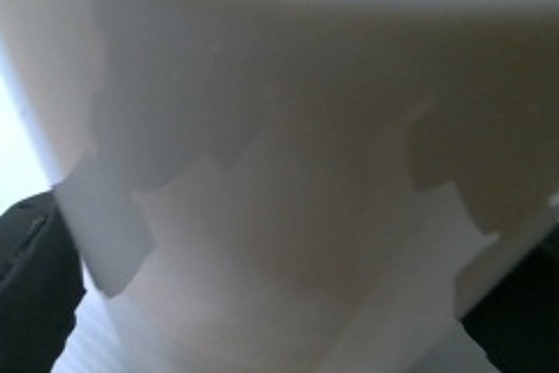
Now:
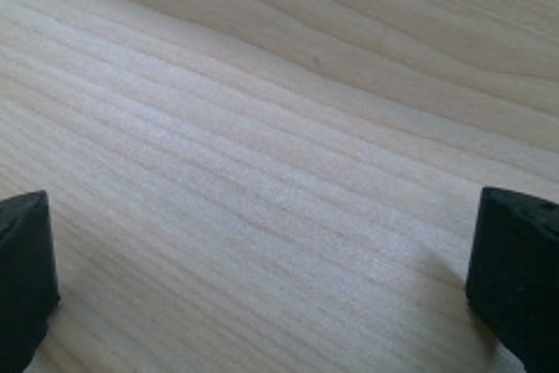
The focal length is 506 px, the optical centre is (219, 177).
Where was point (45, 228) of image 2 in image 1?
on the gripper
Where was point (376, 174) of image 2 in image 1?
out of view
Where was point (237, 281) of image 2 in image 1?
out of view
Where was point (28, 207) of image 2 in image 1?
on the gripper
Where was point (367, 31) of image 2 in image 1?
out of view
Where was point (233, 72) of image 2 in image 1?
out of view
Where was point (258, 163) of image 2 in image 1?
out of view
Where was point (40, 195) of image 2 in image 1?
on the gripper
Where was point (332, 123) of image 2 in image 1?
out of view
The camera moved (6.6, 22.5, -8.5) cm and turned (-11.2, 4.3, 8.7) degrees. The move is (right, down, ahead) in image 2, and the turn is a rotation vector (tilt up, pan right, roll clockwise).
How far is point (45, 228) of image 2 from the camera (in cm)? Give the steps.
Match in image 1: it moves with the camera, so can't triangulate
Estimated depth: about 8.3 cm
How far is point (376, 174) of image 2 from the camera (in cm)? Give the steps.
Match in image 1: out of view, so can't triangulate
Estimated depth: about 11.5 cm
